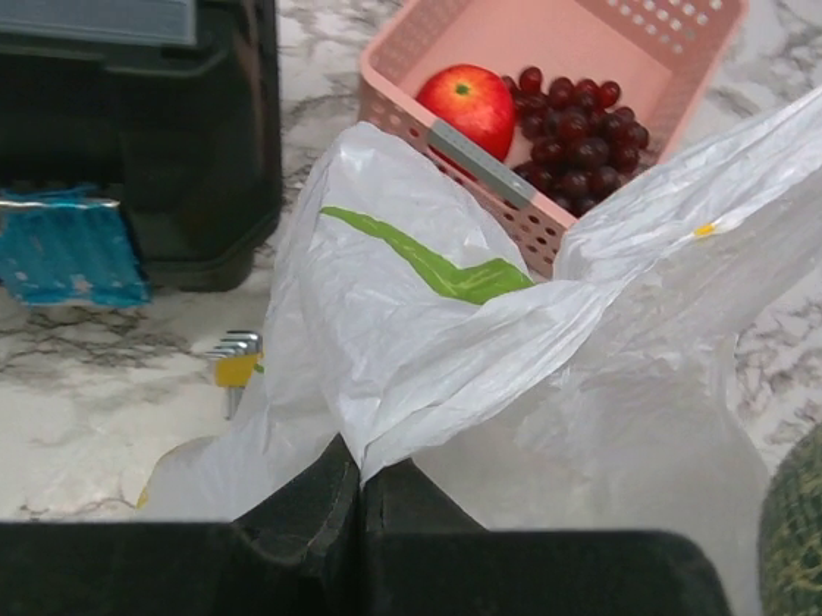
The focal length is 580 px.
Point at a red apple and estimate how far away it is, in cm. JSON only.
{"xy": [468, 96], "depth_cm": 38.6}
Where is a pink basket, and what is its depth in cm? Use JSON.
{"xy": [661, 47], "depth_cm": 52.5}
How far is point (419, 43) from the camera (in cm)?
44.6
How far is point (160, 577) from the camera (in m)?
0.032
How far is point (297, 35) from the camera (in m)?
0.461
